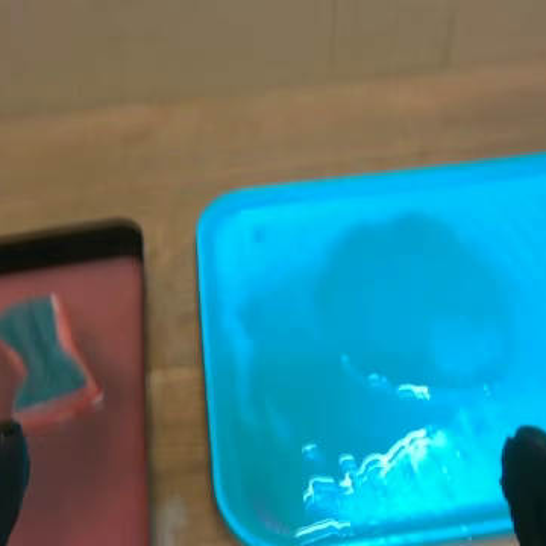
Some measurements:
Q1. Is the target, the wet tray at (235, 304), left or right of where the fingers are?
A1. Looks like left.

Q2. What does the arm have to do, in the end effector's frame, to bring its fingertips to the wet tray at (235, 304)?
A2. It's 24 mm to the left, 117 mm down and 262 mm forward.

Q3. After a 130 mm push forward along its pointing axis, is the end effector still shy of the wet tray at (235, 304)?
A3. Yes

